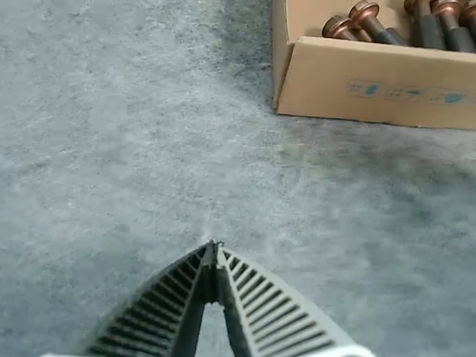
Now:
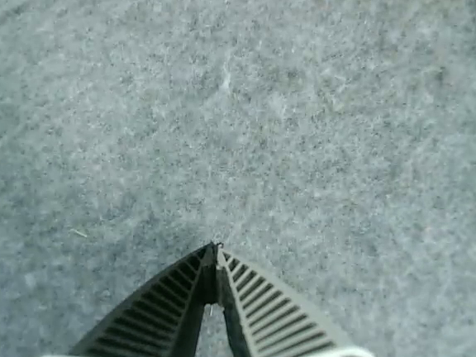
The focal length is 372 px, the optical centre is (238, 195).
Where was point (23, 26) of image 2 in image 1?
[41, 178]
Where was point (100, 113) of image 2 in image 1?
[93, 254]
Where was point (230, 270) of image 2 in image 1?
on the gripper
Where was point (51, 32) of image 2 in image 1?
[64, 185]
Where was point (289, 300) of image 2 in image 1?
on the gripper
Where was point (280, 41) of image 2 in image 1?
[247, 209]
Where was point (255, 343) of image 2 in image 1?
on the gripper
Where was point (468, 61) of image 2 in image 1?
[390, 237]
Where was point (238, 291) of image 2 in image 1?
on the gripper
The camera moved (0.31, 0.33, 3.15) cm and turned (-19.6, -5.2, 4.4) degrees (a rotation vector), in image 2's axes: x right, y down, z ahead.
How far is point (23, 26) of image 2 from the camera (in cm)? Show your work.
Match in image 1: (41, 178)
Lens distortion: small
With the camera's turn undone = (41, 178) rotated by (19.6, 5.2, -4.4) degrees = (65, 62)
Parallax in x = 65 - 23 = 42 px
Pixels from centre = 65 - 238 = -173 px
Depth = (focal length * move right - pixels from centre * move ahead) / parallax = (372 * 0.31 - (-173) * 3.15) / 42 = (115.32 - (-544.95)) / 42 = 660.27 / 42 = 15.7 cm
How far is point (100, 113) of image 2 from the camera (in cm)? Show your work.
Match in image 1: (93, 254)
Lens distortion: small
With the camera's turn undone = (93, 254) rotated by (19.6, 5.2, -4.4) degrees = (131, 135)
Parallax in x = 131 - 100 = 31 px
Pixels from centre = 131 - 238 = -107 px
Depth = (focal length * move right - pixels from centre * move ahead) / parallax = (372 * 0.31 - (-107) * 3.15) / 31 = (115.32 - (-337.05)) / 31 = 452.37 / 31 = 14.6 cm
